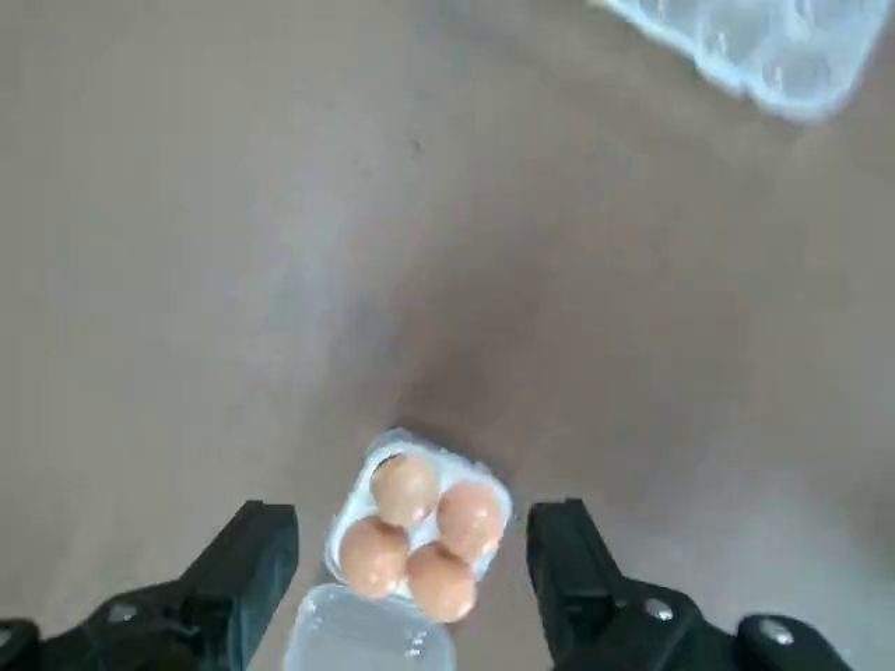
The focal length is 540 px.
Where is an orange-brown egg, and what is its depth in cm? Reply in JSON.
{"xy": [470, 513], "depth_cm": 32.9}
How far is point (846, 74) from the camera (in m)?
0.336
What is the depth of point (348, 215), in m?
0.339
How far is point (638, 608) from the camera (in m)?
0.090
